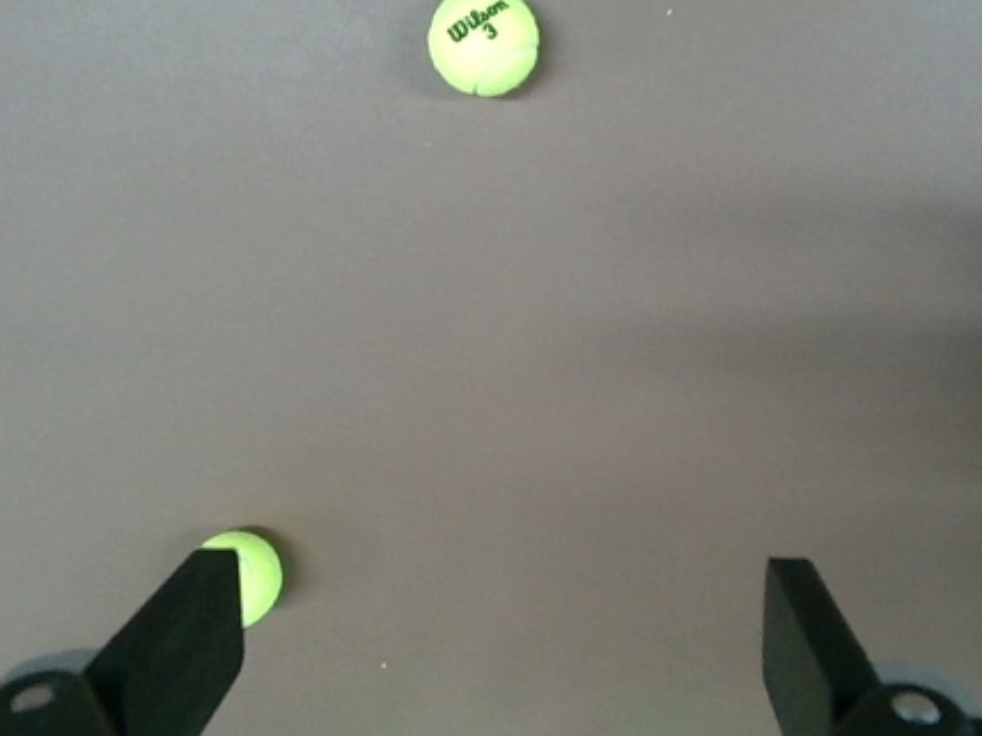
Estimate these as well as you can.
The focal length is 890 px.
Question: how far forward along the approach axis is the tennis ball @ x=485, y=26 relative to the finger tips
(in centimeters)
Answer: 38.6 centimeters

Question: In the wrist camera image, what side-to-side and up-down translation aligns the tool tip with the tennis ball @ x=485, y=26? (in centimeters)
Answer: left by 3.5 centimeters and up by 17.6 centimeters

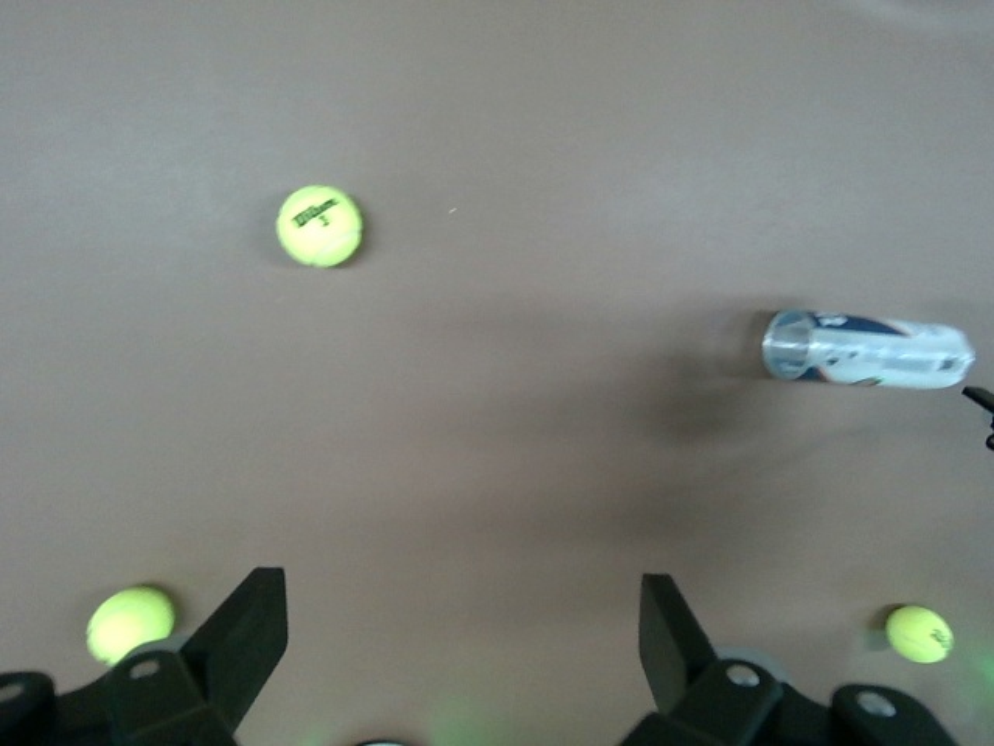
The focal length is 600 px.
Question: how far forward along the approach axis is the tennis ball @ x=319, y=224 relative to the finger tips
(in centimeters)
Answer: 35.0 centimeters

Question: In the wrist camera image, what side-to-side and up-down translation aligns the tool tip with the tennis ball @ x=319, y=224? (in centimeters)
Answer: left by 14.2 centimeters and up by 16.1 centimeters

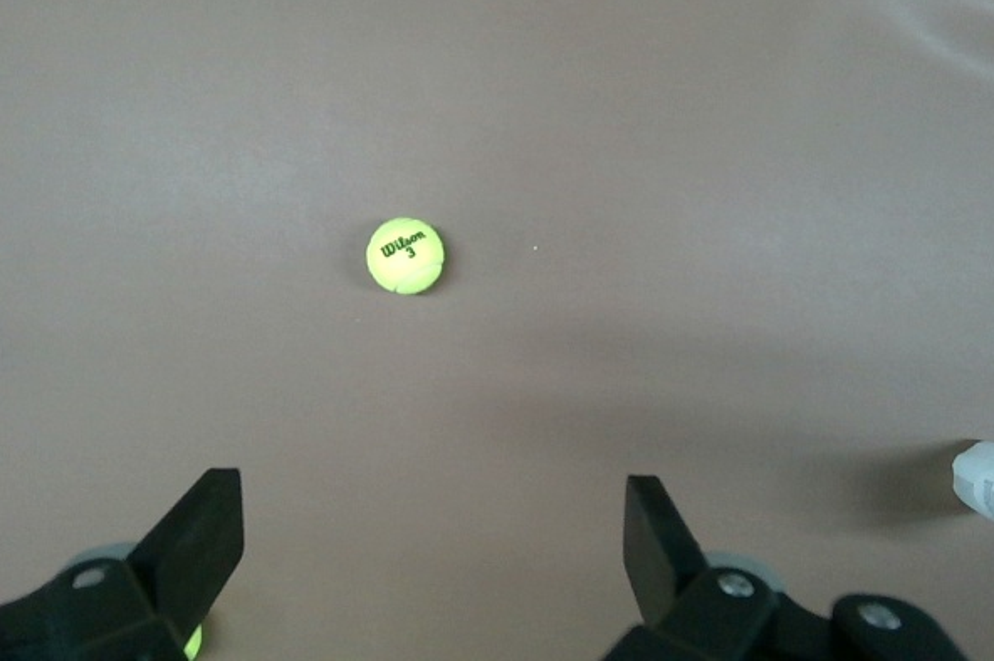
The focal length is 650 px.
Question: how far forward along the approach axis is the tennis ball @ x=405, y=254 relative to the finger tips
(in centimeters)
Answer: 40.3 centimeters

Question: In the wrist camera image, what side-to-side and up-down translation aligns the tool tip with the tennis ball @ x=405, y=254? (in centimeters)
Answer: left by 5.1 centimeters and up by 3.7 centimeters

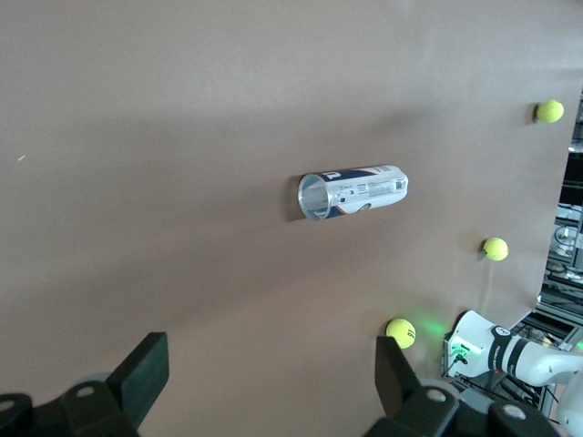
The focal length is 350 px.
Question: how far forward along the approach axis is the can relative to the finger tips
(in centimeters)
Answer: 39.0 centimeters

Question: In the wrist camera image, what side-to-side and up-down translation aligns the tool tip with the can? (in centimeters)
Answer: right by 6.3 centimeters and up by 7.0 centimeters

